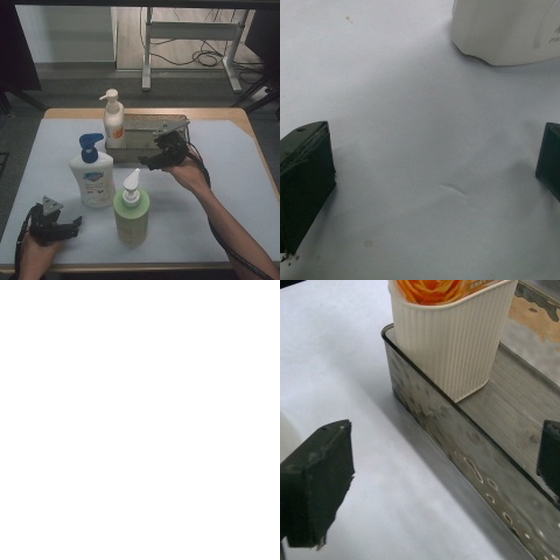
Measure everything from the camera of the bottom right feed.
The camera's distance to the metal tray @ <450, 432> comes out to 189 millimeters.
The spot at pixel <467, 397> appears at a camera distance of 261 millimeters.
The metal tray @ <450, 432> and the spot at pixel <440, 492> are 55 millimeters apart.
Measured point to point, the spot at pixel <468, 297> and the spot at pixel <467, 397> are 118 millimeters apart.
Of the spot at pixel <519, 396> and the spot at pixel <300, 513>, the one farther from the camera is the spot at pixel <519, 396>.
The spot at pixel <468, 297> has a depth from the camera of 157 millimeters.
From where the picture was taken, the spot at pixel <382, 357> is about 295 millimeters away.
